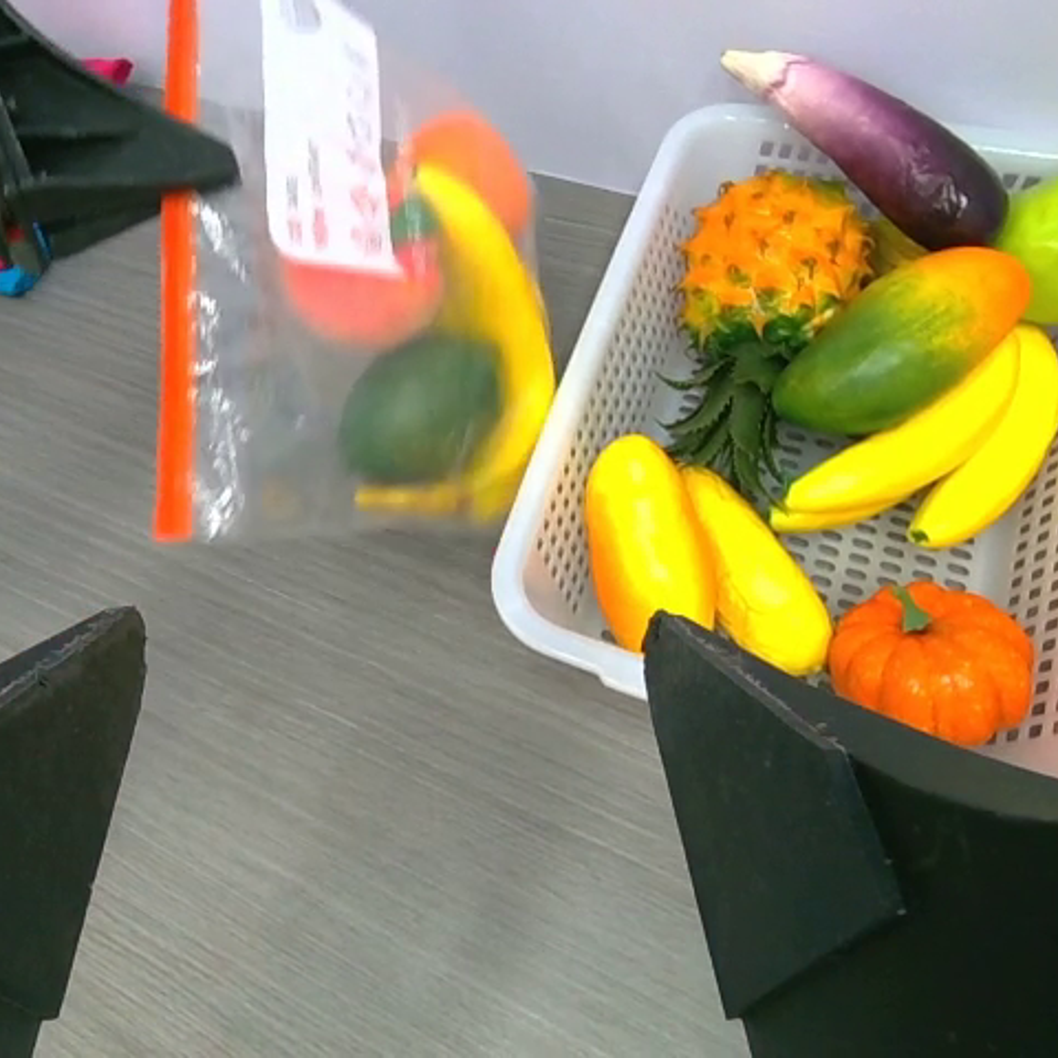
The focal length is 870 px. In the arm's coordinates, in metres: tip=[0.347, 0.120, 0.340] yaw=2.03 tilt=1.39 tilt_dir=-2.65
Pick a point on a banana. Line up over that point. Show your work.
Banana: pixel (988, 483)
Spot straight below the gripper: (510, 879)
Gap right in the image ~ 0.245 m
Gap up in the image ~ 0.168 m
Image right, in the arm's axes = (cos(yaw), sin(yaw)) = (cos(2.03), sin(2.03)) = (-0.443, 0.896)
Image up, in the arm's axes = (-sin(yaw), cos(yaw)) = (-0.896, -0.443)
Move = gap right * image right + gap up * image up = 0.245 * (-0.443, 0.896) + 0.168 * (-0.896, -0.443) = (-0.259, 0.145) m
Goal = tip + move = (0.347, 0.120) + (-0.259, 0.145) = (0.088, 0.265) m
Distance to move = sqrt((-0.259)**2 + 0.145**2) = 0.297 m
Lined up to begin with (within 0.02 m)? 0.297 >= 0.02, so no
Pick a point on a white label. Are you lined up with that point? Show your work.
White label: pixel (327, 188)
Spot straight below the gripper: (510, 879)
Gap right in the image ~ -0.047 m
Gap up in the image ~ 0.233 m
Image right, in the arm's axes = (cos(yaw), sin(yaw)) = (cos(2.03), sin(2.03)) = (-0.443, 0.896)
Image up, in the arm's axes = (-sin(yaw), cos(yaw)) = (-0.896, -0.443)
Move = gap right * image right + gap up * image up = -0.047 * (-0.443, 0.896) + 0.233 * (-0.896, -0.443) = (-0.188, -0.145) m
Goal = tip + move = (0.347, 0.120) + (-0.188, -0.145) = (0.159, -0.025) m
Distance to move = sqrt((-0.188)**2 + (-0.145)**2) = 0.237 m
Lined up (within 0.02 m)? 0.237 >= 0.02, so no
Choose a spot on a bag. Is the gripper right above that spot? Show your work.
Bag: pixel (362, 364)
Spot straight below the gripper: (510, 879)
Gap right in the image ~ -0.041 m
Gap up in the image ~ 0.177 m
Image right, in the arm's axes = (cos(yaw), sin(yaw)) = (cos(2.03), sin(2.03)) = (-0.443, 0.896)
Image up, in the arm's axes = (-sin(yaw), cos(yaw)) = (-0.896, -0.443)
Move = gap right * image right + gap up * image up = -0.041 * (-0.443, 0.896) + 0.177 * (-0.896, -0.443) = (-0.140, -0.115) m
Goal = tip + move = (0.347, 0.120) + (-0.140, -0.115) = (0.207, 0.005) m
Distance to move = sqrt((-0.140)**2 + (-0.115)**2) = 0.181 m
Lined up (within 0.02 m)? 0.181 >= 0.02, so no
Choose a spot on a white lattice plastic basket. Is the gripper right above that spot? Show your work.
White lattice plastic basket: pixel (1043, 560)
Spot straight below the gripper: (510, 879)
Gap right in the image ~ 0.267 m
Gap up in the image ~ 0.134 m
Image right, in the arm's axes = (cos(yaw), sin(yaw)) = (cos(2.03), sin(2.03)) = (-0.443, 0.896)
Image up, in the arm's axes = (-sin(yaw), cos(yaw)) = (-0.896, -0.443)
Move = gap right * image right + gap up * image up = 0.267 * (-0.443, 0.896) + 0.134 * (-0.896, -0.443) = (-0.238, 0.180) m
Goal = tip + move = (0.347, 0.120) + (-0.238, 0.180) = (0.109, 0.300) m
Distance to move = sqrt((-0.238)**2 + 0.180**2) = 0.298 m
Lined up (within 0.02 m)? 0.298 >= 0.02, so no
